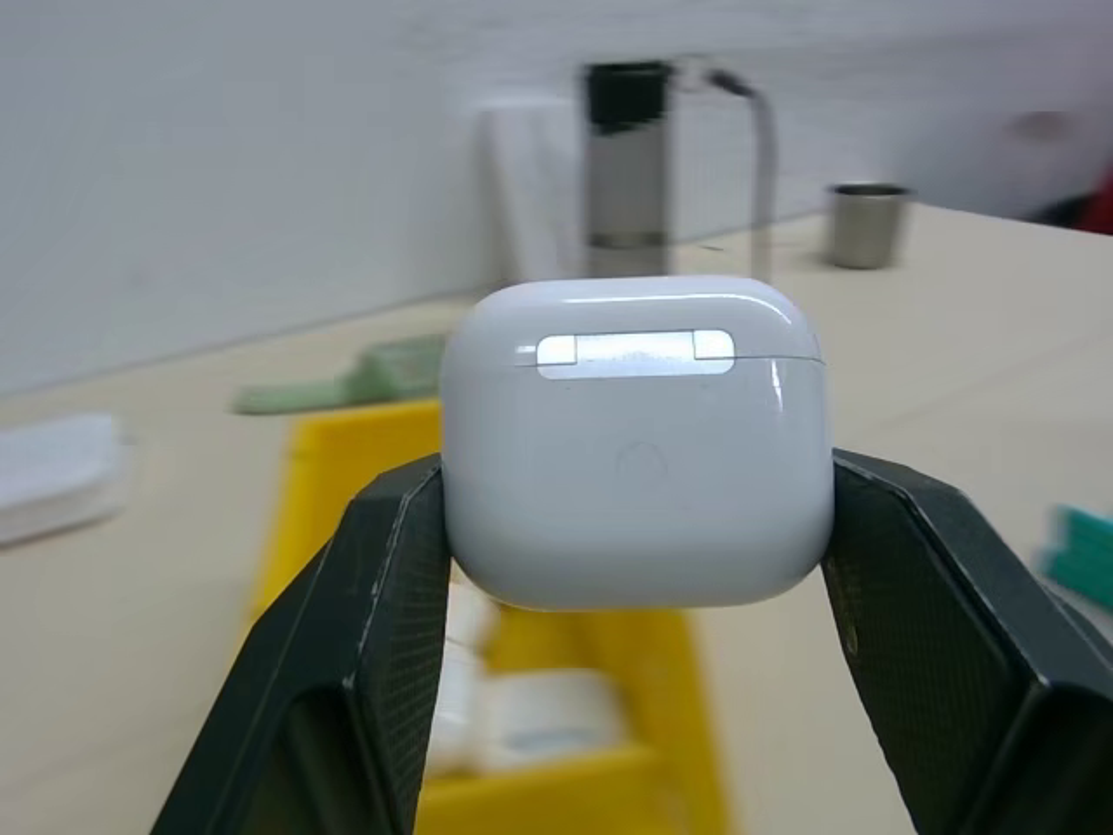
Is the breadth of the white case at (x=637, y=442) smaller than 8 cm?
yes
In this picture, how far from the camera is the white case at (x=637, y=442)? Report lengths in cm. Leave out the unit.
8.8
